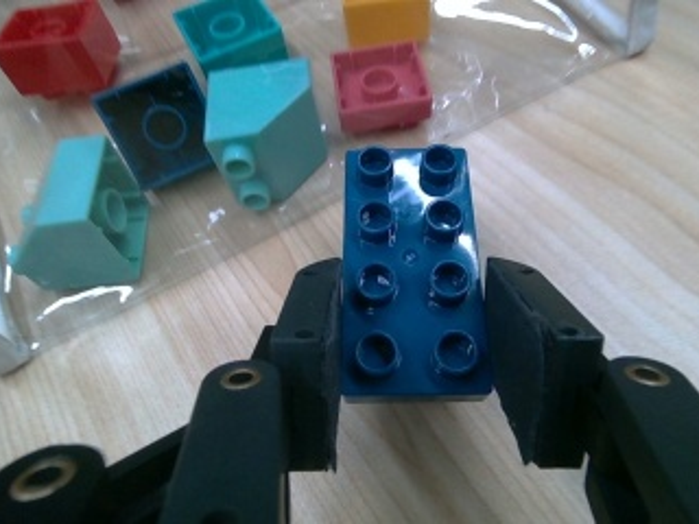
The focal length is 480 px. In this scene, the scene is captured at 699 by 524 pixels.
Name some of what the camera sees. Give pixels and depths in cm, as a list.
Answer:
- dark blue brick [413,280]: 10.8 cm

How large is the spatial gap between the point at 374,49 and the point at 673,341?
13.4 cm

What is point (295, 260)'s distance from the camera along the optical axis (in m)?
0.150

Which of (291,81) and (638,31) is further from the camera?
(638,31)

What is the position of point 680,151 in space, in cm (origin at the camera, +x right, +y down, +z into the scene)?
(11.1, -3.7, 15.3)

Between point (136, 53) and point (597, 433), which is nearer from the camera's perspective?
point (597, 433)

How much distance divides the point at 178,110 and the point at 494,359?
12.6 centimetres

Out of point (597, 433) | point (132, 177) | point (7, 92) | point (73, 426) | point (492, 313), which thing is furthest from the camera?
point (7, 92)

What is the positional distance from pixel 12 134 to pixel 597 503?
223mm

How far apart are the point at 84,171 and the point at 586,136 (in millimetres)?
158

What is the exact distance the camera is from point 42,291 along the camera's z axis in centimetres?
15.4

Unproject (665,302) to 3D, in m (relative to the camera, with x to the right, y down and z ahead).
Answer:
(0.090, 0.012, 0.130)

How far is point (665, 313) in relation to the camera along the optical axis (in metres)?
0.129

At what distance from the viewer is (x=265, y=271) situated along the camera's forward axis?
0.491 ft

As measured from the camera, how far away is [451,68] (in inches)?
7.15

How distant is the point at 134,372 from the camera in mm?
139

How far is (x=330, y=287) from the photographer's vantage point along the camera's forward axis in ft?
0.290

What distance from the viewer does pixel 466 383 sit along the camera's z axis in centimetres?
9.3
